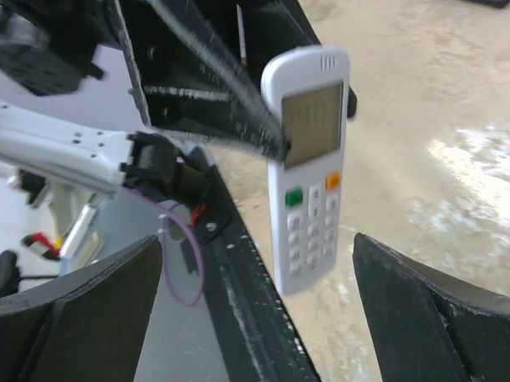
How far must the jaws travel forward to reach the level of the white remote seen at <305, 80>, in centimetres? Something like 4.7 centimetres.
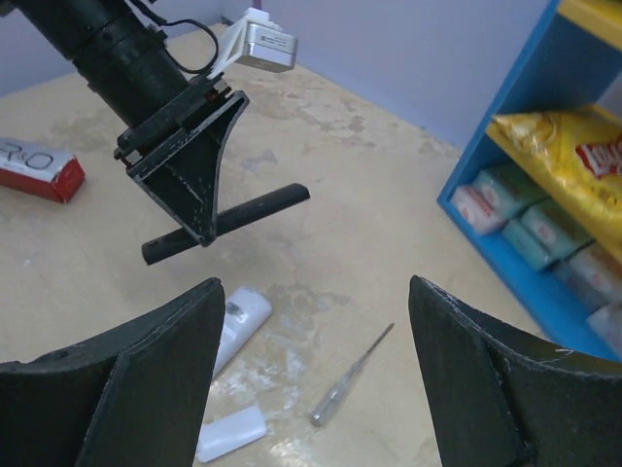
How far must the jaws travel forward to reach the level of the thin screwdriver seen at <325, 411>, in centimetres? Something like 2.1 centimetres.
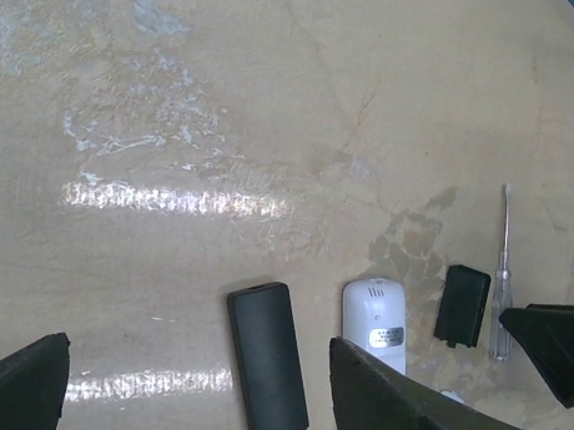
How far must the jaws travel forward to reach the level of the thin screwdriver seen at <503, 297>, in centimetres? Something like 15.4 centimetres.
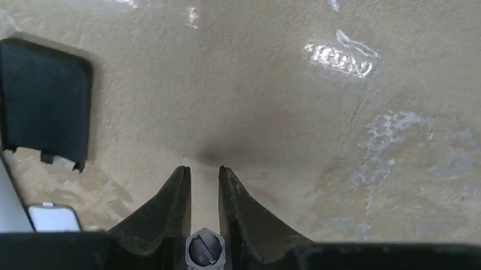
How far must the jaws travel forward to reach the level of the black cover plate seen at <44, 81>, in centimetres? Something like 2.3 centimetres.
